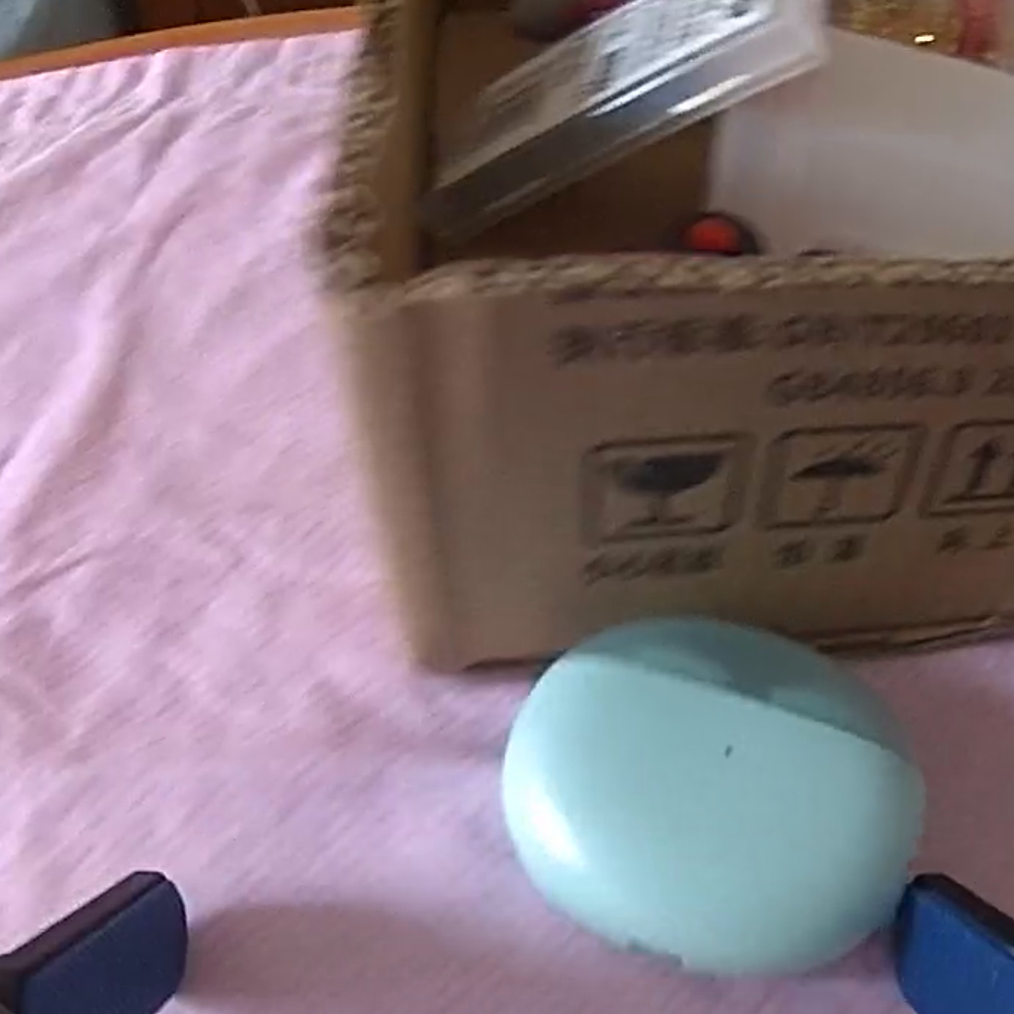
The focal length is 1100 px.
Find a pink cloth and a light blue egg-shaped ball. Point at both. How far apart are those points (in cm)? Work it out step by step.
Pink cloth: pixel (9, 602), depth: about 18.4 cm
Light blue egg-shaped ball: pixel (710, 794), depth: about 13.6 cm
Offset in the image plane: about 12.1 cm
Depth offset = 18.4 - 13.6 = 4.8 cm
Distance = sqrt(offset in the image plane^2 + depth offset^2) = sqrt(12.1^2 + 4.8^2) = 13.0 cm
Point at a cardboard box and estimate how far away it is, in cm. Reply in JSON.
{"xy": [596, 430], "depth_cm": 13.0}
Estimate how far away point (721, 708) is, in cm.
14.1
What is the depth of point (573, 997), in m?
0.14
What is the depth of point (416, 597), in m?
0.15
